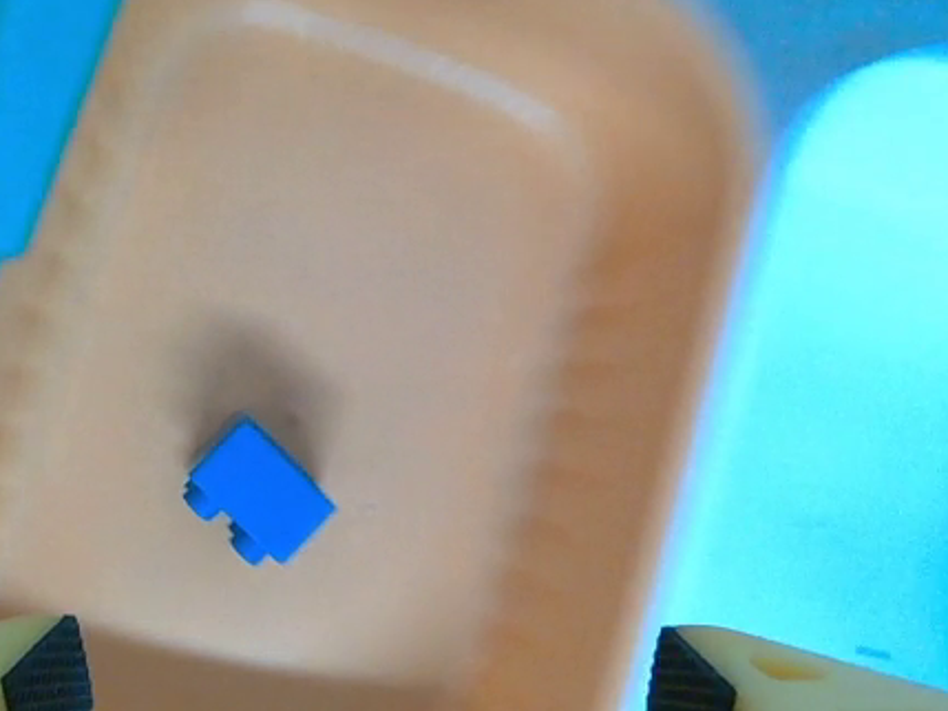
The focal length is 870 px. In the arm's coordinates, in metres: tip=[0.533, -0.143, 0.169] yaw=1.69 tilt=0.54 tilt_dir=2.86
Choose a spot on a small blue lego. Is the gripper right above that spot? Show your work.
Small blue lego: at (248, 482)
Where the gripper would land: (257, 509)
Error right in the image ~ -0.002 m
Error up in the image ~ 0.007 m
Image right, in the arm's axes = (cos(yaw), sin(yaw)) = (cos(1.69), sin(1.69)) = (-0.119, 0.993)
Image up, in the arm's axes = (-sin(yaw), cos(yaw)) = (-0.993, -0.119)
Move = error right * image right + error up * image up = -0.002 * (-0.119, 0.993) + 0.007 * (-0.993, -0.119) = (-0.007, -0.003) m
Goal = tip + move = (0.533, -0.143) + (-0.007, -0.003) = (0.526, -0.146) m
Distance to move = sqrt((-0.007)**2 + (-0.003)**2) = 0.008 m
Lined up (within 0.02 m)? 0.008 < 0.02, so yes
